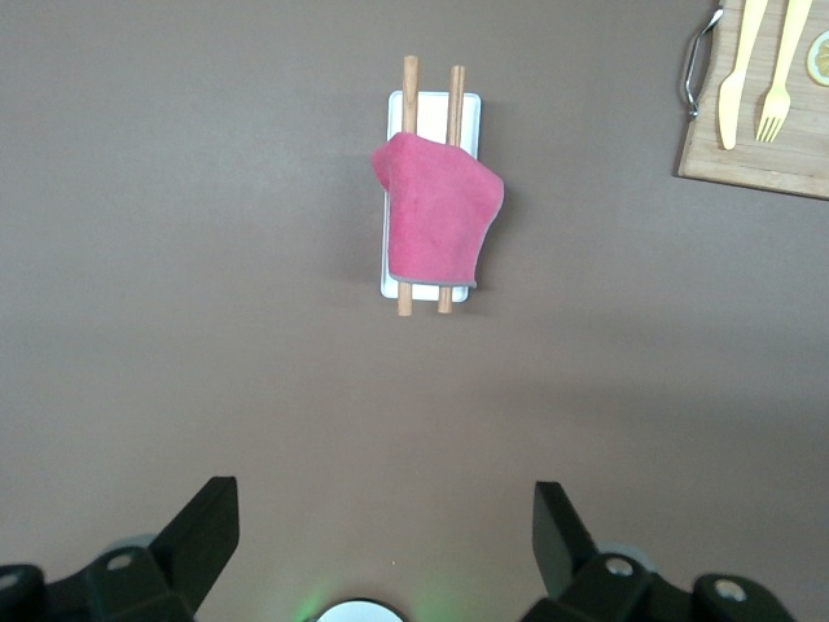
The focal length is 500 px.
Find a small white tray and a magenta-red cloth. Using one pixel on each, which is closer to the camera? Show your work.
Small white tray: at (433, 104), depth ≈ 58.1 cm
Magenta-red cloth: at (444, 195), depth ≈ 48.4 cm
Depths: 48.4 < 58.1
Closer: magenta-red cloth
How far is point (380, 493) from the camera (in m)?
0.67
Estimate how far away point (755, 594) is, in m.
0.09
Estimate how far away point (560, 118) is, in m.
0.58
